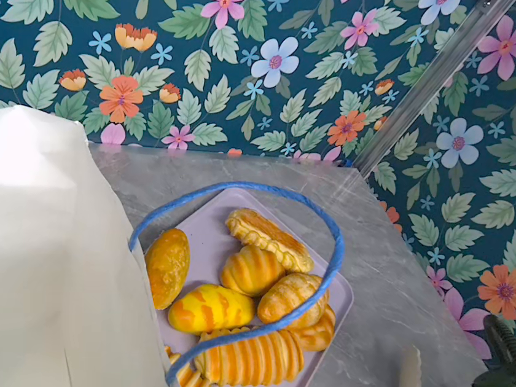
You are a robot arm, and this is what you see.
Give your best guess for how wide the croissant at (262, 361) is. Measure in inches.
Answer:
~2.1 in
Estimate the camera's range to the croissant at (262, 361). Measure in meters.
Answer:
~0.503 m
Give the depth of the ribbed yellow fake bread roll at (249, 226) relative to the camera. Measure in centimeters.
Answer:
~62.5 cm
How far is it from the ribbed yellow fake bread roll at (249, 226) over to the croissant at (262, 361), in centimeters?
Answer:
~19.4 cm
